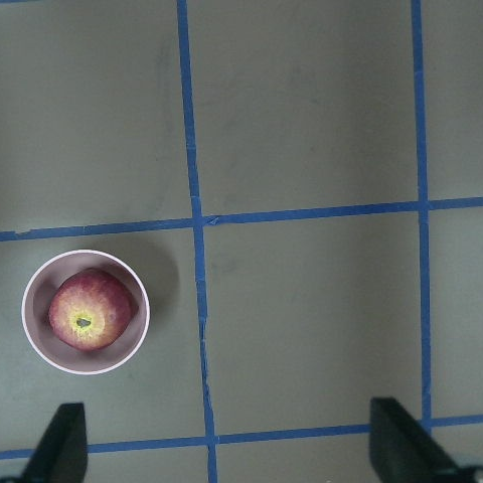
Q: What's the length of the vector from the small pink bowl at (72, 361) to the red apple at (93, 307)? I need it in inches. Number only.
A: 2.5
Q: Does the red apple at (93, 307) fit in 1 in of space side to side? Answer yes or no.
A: no
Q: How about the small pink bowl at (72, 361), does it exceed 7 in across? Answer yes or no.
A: no
